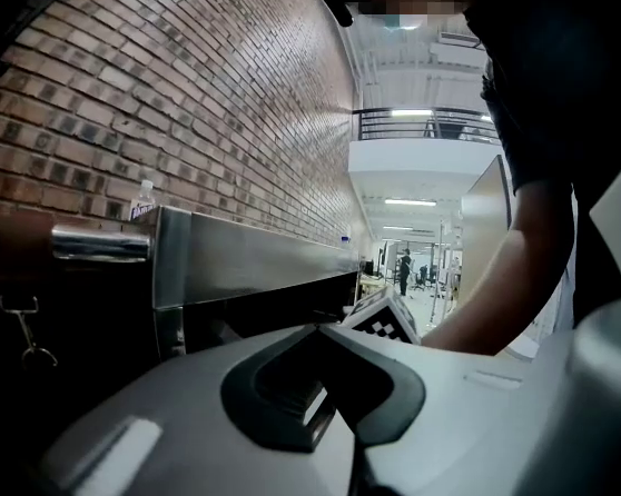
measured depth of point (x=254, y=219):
84.3 cm
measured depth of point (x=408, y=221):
438.7 cm
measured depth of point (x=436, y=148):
205.6 cm
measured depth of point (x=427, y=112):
227.2 cm
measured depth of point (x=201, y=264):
13.2 cm
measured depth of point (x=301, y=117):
113.3 cm
